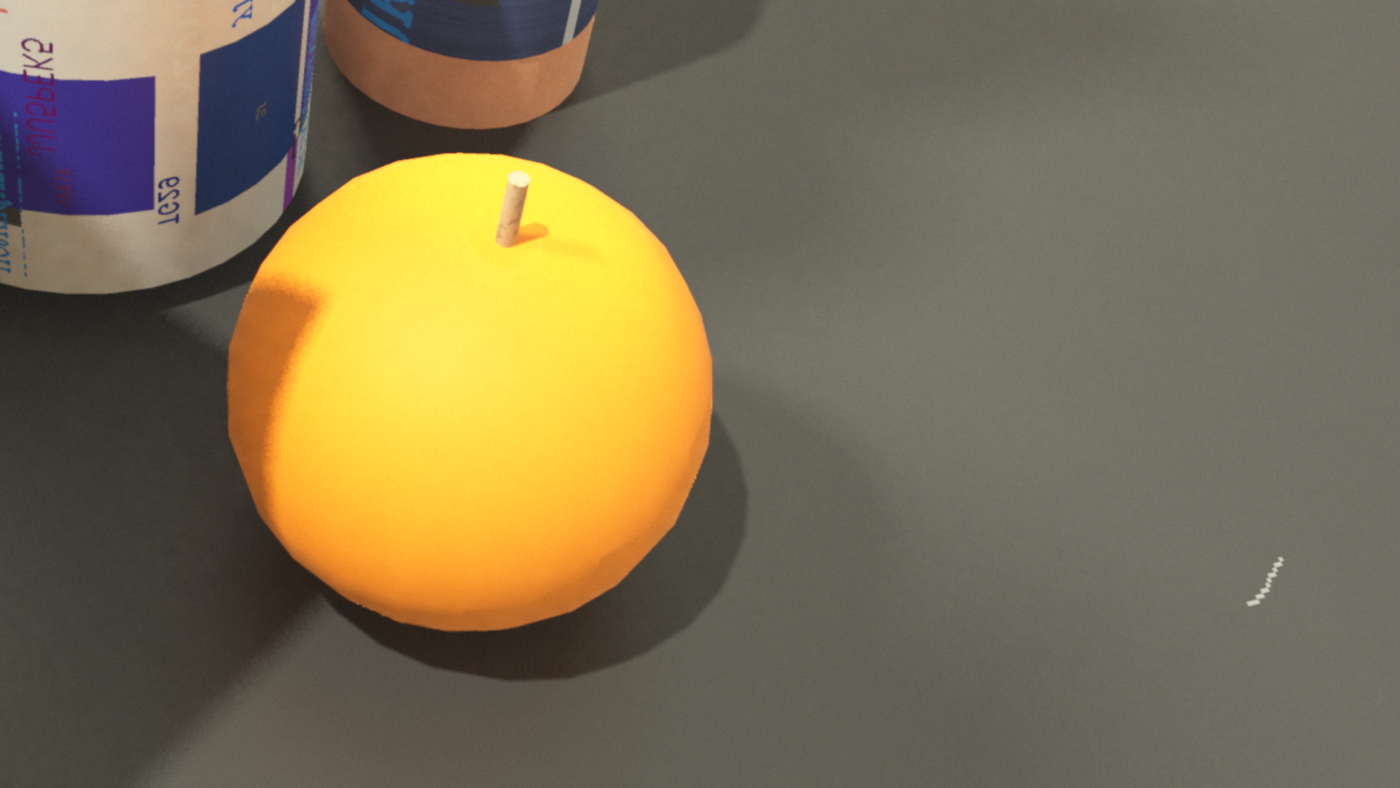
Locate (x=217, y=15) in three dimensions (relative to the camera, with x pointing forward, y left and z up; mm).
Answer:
(238, 61, 48)

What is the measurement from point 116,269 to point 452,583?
0.257 ft

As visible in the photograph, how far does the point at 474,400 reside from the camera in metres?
0.21

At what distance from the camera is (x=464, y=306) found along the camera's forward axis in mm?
215

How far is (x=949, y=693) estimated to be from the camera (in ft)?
0.87

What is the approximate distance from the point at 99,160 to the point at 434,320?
6.3cm

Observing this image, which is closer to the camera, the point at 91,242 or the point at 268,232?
the point at 91,242

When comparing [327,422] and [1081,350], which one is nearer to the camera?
[327,422]

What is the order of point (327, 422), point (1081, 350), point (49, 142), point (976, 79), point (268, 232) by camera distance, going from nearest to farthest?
point (327, 422)
point (49, 142)
point (268, 232)
point (1081, 350)
point (976, 79)

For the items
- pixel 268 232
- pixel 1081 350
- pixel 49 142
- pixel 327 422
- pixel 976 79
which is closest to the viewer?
pixel 327 422

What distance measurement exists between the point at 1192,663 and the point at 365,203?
0.455ft

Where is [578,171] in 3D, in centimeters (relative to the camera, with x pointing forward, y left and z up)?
(31.3, 2.0, 3.7)

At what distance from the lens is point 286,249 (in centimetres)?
22.8

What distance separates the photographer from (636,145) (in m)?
0.32

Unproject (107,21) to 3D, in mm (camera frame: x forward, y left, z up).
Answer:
(230, 72, 45)

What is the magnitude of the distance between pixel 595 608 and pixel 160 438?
65mm

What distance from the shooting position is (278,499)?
224 millimetres

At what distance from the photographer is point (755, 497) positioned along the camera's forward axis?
0.913ft

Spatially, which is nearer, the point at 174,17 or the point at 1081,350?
the point at 174,17

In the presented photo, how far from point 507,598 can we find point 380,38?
116 mm

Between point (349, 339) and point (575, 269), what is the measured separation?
2.8 cm

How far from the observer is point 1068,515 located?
11.41 inches

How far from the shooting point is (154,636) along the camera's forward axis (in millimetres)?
242
